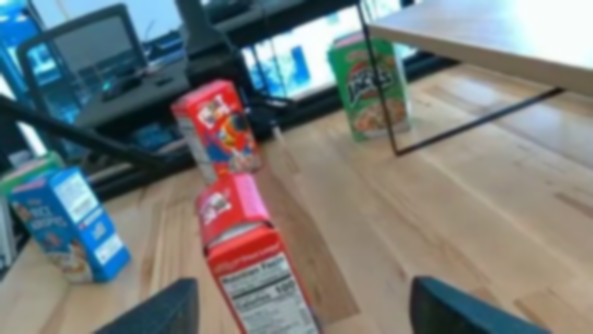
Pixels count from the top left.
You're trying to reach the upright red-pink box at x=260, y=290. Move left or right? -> left
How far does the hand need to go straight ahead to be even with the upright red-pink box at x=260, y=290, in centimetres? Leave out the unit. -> 12.1
